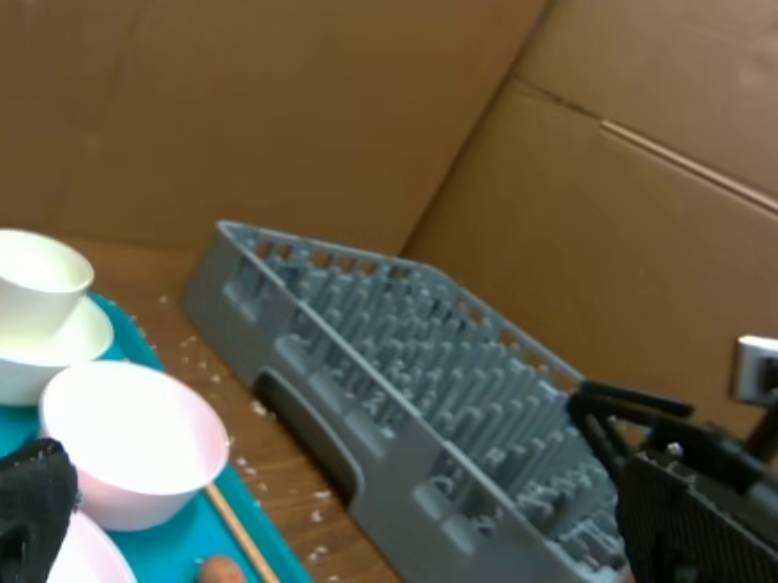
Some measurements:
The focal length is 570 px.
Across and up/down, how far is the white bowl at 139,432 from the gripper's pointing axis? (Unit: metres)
left 0.135 m / down 0.190 m
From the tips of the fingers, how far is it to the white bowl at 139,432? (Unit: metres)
0.319 m
